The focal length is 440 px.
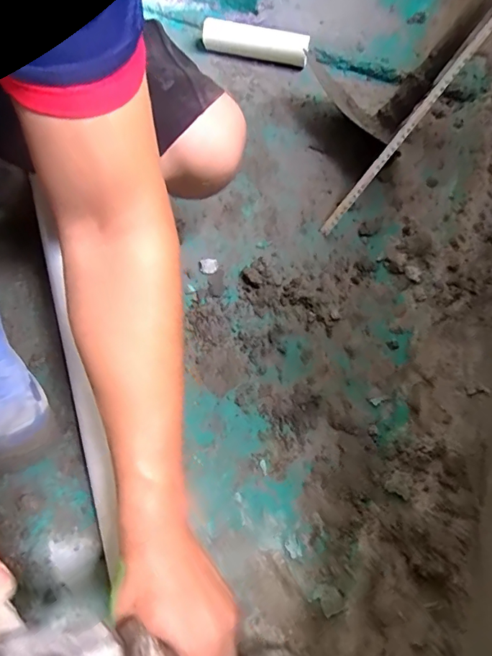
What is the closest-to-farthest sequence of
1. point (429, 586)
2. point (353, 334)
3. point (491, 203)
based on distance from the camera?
point (429, 586), point (353, 334), point (491, 203)

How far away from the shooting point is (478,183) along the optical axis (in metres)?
0.719

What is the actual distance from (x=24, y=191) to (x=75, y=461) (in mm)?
409

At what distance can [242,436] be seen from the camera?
1.770ft

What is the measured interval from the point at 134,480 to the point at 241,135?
366 mm

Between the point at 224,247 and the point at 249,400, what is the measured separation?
23.7cm

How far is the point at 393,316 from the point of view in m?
0.616

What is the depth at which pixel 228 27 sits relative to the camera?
0.821m

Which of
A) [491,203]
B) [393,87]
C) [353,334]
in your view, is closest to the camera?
[353,334]

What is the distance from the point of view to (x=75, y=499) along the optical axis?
50.7cm

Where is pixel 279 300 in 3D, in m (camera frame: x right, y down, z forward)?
(0.048, -0.039, 0.627)

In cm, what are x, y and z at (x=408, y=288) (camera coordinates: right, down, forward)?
(23.2, -5.6, 63.2)

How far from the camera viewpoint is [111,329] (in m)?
0.308

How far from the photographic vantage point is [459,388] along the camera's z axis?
1.845ft

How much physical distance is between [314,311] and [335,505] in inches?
10.01

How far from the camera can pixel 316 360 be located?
0.587m

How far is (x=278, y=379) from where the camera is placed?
1.887ft

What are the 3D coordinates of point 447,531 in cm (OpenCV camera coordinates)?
(21.9, 22.1, 47.9)

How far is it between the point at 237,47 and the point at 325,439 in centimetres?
73.3

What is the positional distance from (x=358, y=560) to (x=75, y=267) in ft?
1.350

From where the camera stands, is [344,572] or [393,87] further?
[393,87]

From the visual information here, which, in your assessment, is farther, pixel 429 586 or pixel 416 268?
pixel 416 268

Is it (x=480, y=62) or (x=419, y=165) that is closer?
(x=419, y=165)
